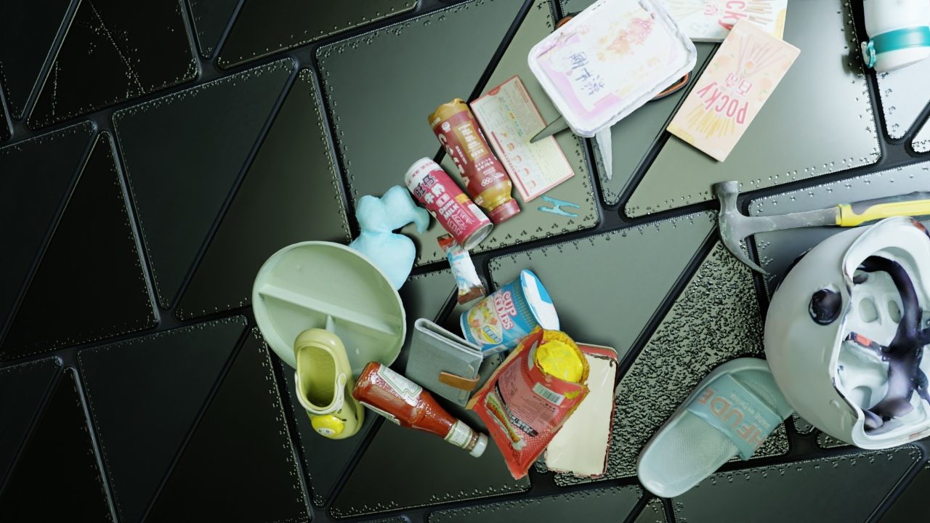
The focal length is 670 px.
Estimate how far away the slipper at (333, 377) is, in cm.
95.1
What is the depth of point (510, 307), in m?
0.86
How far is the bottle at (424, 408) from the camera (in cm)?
94.8
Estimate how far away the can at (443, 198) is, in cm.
91.5
